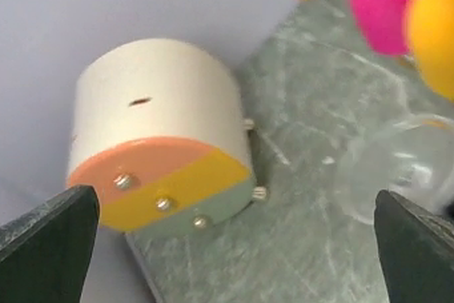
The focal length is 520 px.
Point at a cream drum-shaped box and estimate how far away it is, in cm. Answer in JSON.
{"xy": [159, 148], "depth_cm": 59.9}
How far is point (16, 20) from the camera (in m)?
0.677
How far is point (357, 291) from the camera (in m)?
0.627
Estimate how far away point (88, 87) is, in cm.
68.8
